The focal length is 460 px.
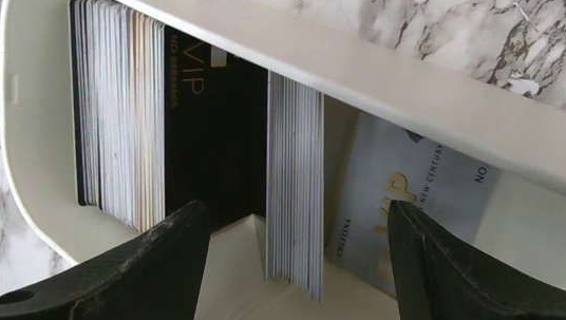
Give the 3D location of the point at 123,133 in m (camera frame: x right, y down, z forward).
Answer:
(-0.059, -0.010, 0.175)

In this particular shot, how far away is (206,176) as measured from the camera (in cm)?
18.1

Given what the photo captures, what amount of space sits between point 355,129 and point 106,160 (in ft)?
0.32

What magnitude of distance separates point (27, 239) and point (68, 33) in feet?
0.86

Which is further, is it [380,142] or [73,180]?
[73,180]

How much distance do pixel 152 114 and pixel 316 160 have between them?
0.198 feet

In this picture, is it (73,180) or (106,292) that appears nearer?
(106,292)

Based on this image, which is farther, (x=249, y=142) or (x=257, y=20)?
(x=249, y=142)

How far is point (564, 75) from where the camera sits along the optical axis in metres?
0.13

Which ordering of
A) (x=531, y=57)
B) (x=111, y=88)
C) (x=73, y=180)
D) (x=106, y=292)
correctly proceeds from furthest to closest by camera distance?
(x=73, y=180)
(x=111, y=88)
(x=531, y=57)
(x=106, y=292)

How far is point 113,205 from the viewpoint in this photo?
0.19 metres

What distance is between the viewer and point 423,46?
15.9cm

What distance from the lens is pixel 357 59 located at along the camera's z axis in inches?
4.98

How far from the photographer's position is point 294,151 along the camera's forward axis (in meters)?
0.15

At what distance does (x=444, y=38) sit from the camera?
6.04 inches

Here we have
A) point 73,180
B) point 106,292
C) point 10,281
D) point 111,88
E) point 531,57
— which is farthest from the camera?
point 10,281

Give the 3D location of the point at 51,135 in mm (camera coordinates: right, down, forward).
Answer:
(-91, -10, 188)

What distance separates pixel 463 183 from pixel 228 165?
91 millimetres

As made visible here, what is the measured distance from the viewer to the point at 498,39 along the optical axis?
0.469 feet

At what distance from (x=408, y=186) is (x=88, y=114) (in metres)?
0.13

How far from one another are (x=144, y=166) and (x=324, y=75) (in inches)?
3.86

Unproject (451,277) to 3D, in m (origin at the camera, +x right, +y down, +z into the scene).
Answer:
(0.032, 0.022, 0.083)

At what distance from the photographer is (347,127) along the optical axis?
0.594ft
